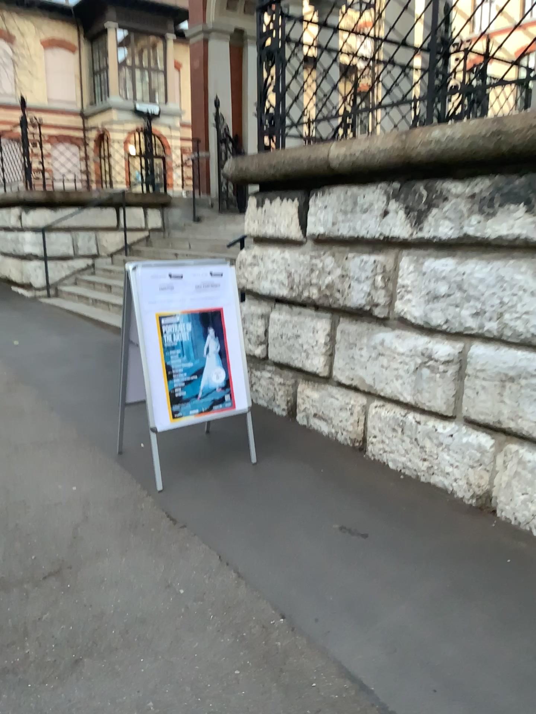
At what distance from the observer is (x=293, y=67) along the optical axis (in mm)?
3988

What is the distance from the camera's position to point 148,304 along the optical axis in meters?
3.12

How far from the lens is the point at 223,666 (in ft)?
6.29

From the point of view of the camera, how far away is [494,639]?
6.86 ft

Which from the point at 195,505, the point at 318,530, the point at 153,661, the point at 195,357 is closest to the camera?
the point at 153,661

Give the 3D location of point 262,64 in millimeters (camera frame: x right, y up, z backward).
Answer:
(-31, 2001, -4172)

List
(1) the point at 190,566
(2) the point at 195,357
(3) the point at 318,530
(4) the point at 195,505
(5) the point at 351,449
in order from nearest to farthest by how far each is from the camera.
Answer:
(1) the point at 190,566 → (3) the point at 318,530 → (4) the point at 195,505 → (2) the point at 195,357 → (5) the point at 351,449

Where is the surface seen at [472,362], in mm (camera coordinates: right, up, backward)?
(1032, -68, -2994)

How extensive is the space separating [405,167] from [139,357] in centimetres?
175

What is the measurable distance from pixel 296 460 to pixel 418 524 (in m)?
0.89

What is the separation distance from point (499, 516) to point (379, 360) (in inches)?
41.7

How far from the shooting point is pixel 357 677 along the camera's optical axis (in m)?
1.88

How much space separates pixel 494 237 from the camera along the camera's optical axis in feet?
9.26

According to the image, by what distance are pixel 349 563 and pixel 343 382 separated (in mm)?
1419

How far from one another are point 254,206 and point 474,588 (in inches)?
122

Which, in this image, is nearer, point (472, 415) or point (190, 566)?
point (190, 566)

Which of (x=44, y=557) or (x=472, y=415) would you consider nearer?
(x=44, y=557)

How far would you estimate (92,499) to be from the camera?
302 cm

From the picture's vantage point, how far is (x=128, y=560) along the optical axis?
2500mm

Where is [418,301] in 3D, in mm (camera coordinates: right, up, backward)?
(825, 261, -3230)

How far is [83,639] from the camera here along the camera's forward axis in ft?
6.74

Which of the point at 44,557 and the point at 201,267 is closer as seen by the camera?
the point at 44,557

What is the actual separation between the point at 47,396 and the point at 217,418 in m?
1.57
